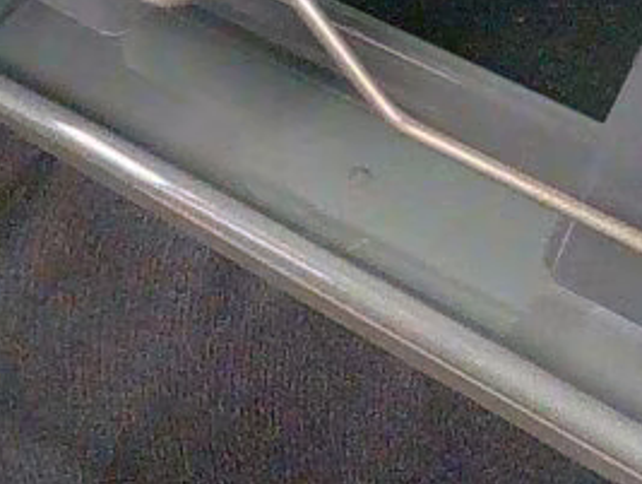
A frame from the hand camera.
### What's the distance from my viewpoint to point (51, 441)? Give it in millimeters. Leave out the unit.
205

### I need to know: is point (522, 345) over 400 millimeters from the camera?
Nope

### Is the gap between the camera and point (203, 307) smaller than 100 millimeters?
Nope

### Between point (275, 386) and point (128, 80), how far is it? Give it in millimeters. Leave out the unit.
82

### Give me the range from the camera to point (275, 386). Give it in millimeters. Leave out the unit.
209

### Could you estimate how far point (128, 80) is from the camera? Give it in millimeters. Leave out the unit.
228

